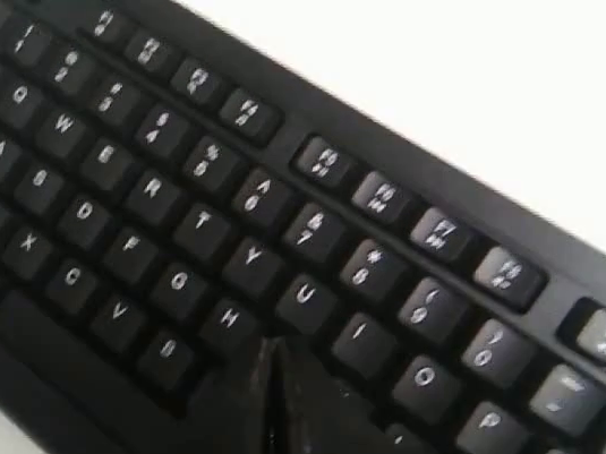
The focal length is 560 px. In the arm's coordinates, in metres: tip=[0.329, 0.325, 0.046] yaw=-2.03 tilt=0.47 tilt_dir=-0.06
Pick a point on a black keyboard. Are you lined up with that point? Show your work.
Black keyboard: at (137, 200)
Where the gripper would land: (294, 379)
Offset right in the image: about -0.050 m
Offset up in the image: about 0.052 m
Image right, in the arm's axes = (cos(yaw), sin(yaw)) = (cos(-2.03), sin(-2.03)) = (-0.443, -0.896)
Image up, in the arm's axes = (-sin(yaw), cos(yaw)) = (0.896, -0.443)
Move = offset right * image right + offset up * image up = -0.050 * (-0.443, -0.896) + 0.052 * (0.896, -0.443) = (0.069, 0.022) m
New position = tip + move = (0.329, 0.325) + (0.069, 0.022) = (0.398, 0.347) m
Length of the move = sqrt(0.069^2 + 0.022^2) = 0.072 m
Lined up (within 0.02 m)? 0.072 >= 0.02, so no
